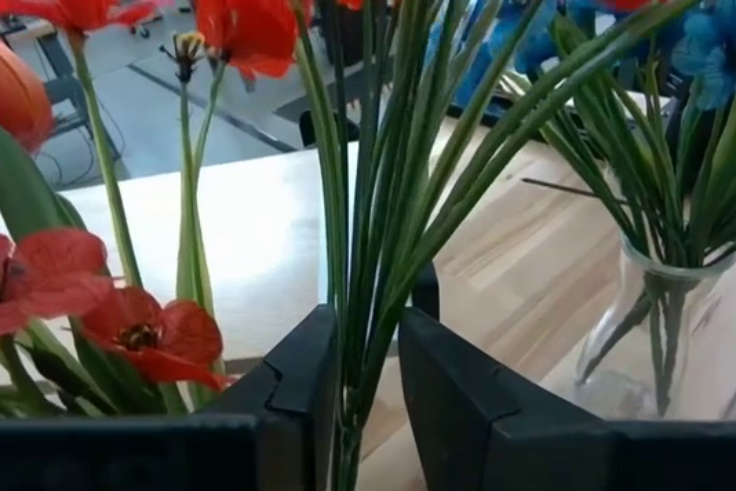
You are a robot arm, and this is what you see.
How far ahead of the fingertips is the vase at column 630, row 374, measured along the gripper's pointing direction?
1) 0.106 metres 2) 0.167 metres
2)
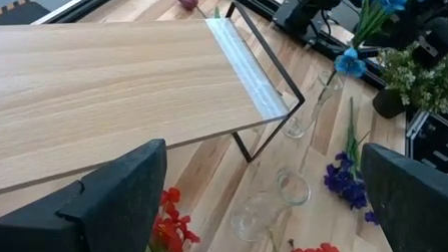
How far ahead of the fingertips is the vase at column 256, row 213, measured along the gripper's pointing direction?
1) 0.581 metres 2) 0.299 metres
2)
